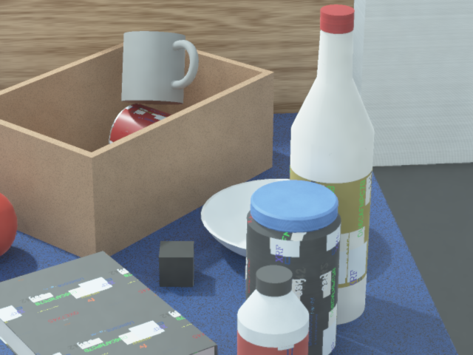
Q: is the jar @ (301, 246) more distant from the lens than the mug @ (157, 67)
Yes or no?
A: No
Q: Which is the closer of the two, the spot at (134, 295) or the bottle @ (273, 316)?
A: The bottle @ (273, 316)
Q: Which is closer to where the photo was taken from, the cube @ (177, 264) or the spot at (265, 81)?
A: The cube @ (177, 264)
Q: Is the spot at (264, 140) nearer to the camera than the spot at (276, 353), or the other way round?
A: The spot at (276, 353)
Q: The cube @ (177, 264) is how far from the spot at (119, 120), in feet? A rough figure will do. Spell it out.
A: One foot
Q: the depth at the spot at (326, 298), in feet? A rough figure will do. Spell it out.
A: Four feet
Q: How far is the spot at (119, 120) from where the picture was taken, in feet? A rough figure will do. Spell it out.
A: Five feet
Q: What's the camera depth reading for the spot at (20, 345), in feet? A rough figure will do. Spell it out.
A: Four feet
